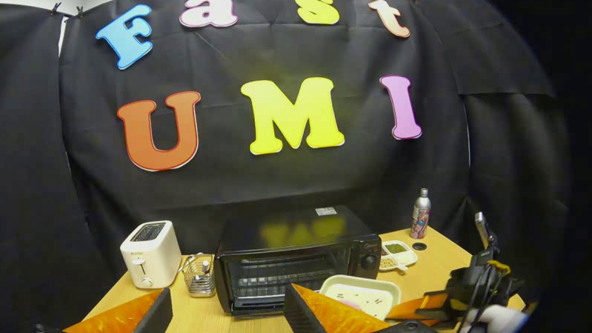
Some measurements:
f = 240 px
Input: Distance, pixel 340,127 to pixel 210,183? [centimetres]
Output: Around 50.0 cm.
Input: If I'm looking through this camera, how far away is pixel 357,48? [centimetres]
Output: Around 82.7 cm.
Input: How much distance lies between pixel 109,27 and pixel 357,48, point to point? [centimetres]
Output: Around 100.4 cm.
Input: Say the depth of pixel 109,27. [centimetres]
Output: Around 58.2 cm.
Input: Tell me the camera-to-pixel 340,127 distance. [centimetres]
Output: Around 82.7 cm.
